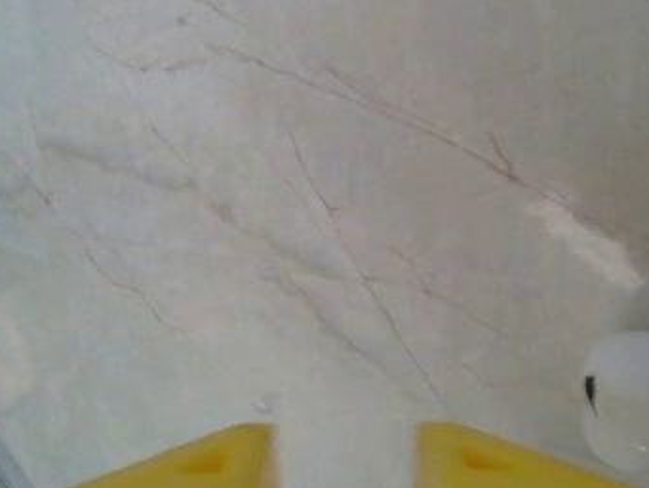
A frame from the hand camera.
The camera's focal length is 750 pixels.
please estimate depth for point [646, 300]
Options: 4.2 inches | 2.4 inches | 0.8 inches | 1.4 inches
4.2 inches
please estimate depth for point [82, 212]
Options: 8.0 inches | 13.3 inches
8.0 inches
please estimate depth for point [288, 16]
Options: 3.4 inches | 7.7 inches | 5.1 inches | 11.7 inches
5.1 inches
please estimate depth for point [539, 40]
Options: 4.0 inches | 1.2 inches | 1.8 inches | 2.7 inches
4.0 inches
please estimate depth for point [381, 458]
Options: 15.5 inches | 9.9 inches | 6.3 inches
6.3 inches
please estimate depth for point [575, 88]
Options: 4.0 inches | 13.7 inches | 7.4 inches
4.0 inches
